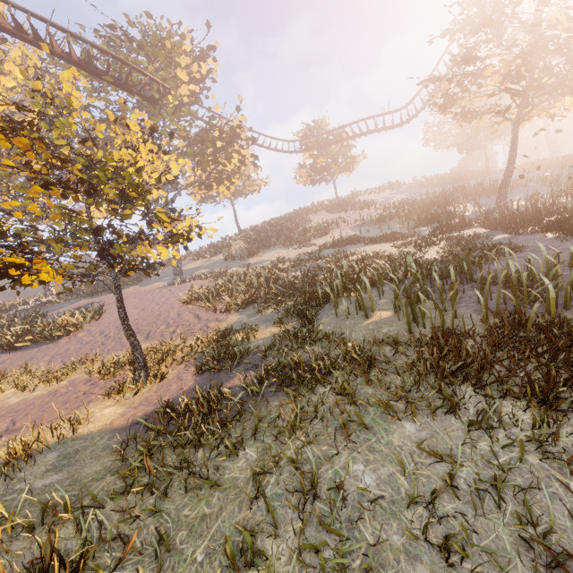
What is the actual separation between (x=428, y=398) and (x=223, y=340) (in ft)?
20.0

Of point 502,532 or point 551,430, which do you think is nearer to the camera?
point 502,532

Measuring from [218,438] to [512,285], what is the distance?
6560mm

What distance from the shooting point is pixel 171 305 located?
611 inches

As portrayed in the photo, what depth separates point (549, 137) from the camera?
46.5m

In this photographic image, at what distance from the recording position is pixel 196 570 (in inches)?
102

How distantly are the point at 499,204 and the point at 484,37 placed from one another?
47349 mm

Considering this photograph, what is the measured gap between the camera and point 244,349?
7859mm

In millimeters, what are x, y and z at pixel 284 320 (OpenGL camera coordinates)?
(-69, -1030, -8789)

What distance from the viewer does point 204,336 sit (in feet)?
33.3

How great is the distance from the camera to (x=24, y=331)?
13484 millimetres

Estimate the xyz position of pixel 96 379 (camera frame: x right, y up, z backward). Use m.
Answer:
(-5.74, -2.79, -8.64)

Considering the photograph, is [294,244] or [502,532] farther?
[294,244]

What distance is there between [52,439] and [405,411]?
6021 mm

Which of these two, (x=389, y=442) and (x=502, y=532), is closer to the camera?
(x=502, y=532)

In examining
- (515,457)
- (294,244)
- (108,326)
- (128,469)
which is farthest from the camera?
(294,244)

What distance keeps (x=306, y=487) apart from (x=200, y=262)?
31.6 meters

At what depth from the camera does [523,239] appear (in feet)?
42.0

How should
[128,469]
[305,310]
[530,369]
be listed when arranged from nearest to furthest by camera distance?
1. [128,469]
2. [530,369]
3. [305,310]

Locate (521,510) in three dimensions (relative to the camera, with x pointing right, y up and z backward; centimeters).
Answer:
(234, -223, -285)

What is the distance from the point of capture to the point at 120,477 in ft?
12.0

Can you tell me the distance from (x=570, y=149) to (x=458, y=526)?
354 feet

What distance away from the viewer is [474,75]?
1555 centimetres
